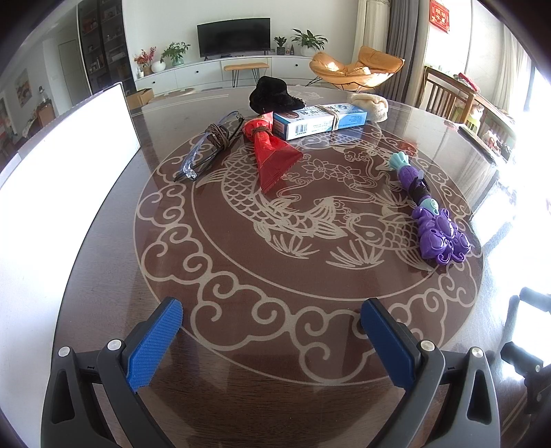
Question: How far does the surface at x=372, y=179 sit from the surface at x=326, y=119?
Answer: Approximately 9.9 cm

Question: What's the camera depth reading for the surface at x=294, y=223?
Answer: Approximately 14.8 cm

Question: Measure how far the surface at x=333, y=87 and the surface at x=297, y=371 are from each other.
Answer: Approximately 206.4 cm

